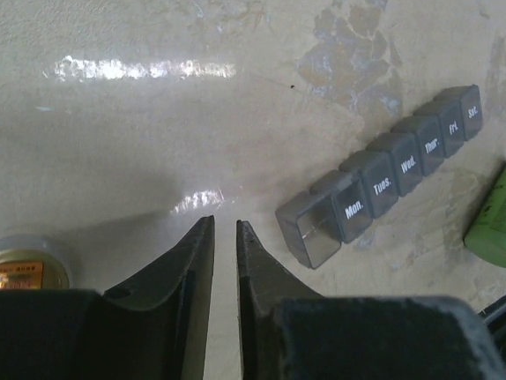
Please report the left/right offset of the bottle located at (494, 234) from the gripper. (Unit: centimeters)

Approximately 23.5cm right.

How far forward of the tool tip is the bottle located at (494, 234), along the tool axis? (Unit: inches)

Still 3.1in.

